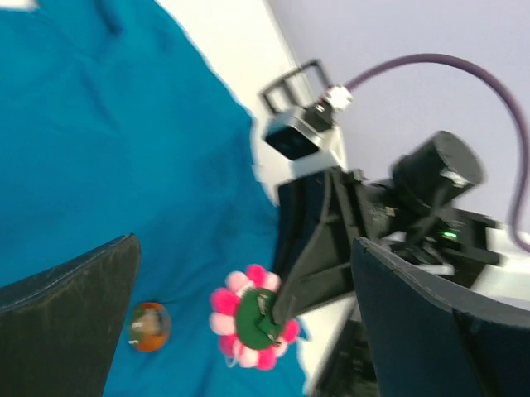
Operator: 20 millimetres of clearance, enough for the small round orange badge?
Robot: no
Operator: Depth estimate for the garment, please. Report lengths in mm. Roughly is fine. Spell it out.
Robot: three hundred ten millimetres
Operator: In this picture, how far from the camera is the small round orange badge, in mm? Roughly is fine. Spell it out.
Robot: three hundred sixteen millimetres
